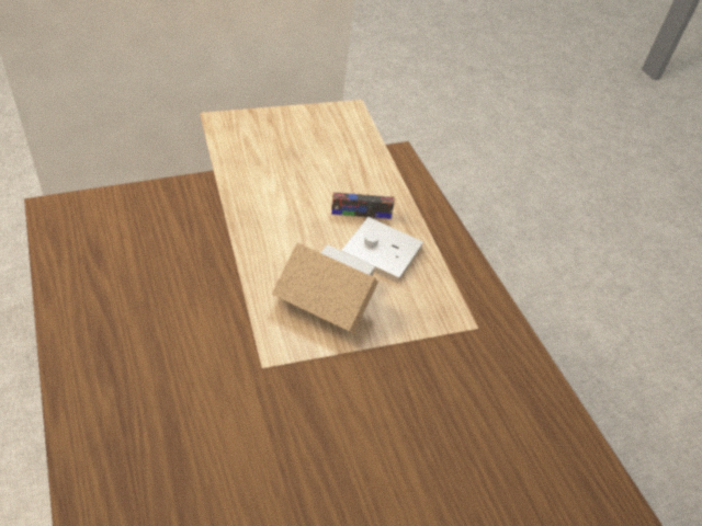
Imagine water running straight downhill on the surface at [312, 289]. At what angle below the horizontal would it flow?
about 35°
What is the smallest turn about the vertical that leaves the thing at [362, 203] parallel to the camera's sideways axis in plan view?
about 0°
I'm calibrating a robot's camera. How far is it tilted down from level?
about 47°
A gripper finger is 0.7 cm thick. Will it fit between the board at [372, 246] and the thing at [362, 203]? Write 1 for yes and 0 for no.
1
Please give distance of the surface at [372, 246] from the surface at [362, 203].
about 8.1 cm
